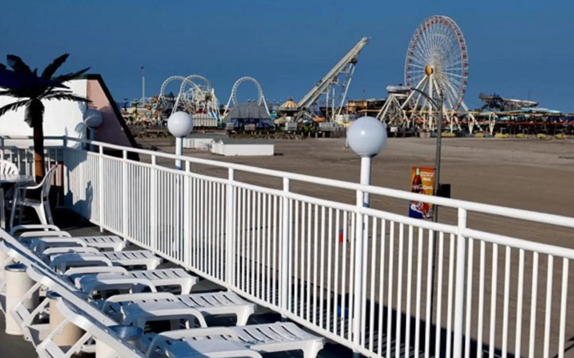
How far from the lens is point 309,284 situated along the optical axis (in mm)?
5249

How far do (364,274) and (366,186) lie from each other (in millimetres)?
498

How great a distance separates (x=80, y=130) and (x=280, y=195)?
675cm

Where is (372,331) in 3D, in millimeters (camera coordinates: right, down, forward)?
(471, 835, 4480)

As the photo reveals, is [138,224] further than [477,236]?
Yes

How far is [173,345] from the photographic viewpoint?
389 cm

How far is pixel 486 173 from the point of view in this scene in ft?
99.7

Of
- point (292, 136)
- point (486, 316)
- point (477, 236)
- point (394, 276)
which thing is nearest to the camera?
point (477, 236)

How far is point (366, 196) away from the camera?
480cm

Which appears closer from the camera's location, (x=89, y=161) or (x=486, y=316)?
(x=486, y=316)

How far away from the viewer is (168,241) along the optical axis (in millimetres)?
7461

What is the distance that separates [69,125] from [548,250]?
9810mm

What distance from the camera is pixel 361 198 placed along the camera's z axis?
470 cm

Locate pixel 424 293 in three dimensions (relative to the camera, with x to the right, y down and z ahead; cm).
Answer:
(136, 113, 805)

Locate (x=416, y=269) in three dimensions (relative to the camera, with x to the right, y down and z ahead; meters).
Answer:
(1.65, 1.15, 10.44)

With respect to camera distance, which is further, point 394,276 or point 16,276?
point 394,276

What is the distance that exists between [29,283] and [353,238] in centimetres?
195

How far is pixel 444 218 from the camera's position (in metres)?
14.8

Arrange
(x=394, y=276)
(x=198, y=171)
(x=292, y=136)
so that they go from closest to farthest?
1. (x=394, y=276)
2. (x=198, y=171)
3. (x=292, y=136)

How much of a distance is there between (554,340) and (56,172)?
24.2 ft

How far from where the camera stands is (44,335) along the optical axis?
15.2ft

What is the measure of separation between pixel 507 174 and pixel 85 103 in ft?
69.4

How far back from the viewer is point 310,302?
5837mm
